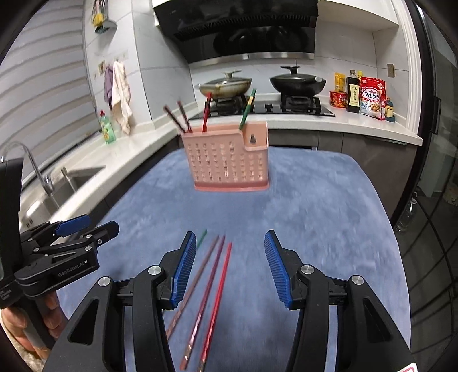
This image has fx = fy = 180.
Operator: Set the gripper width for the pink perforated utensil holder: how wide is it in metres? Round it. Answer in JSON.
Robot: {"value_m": 0.18}
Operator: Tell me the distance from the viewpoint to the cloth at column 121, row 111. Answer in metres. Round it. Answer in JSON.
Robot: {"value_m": 0.76}
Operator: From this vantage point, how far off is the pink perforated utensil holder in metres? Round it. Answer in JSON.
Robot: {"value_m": 0.37}
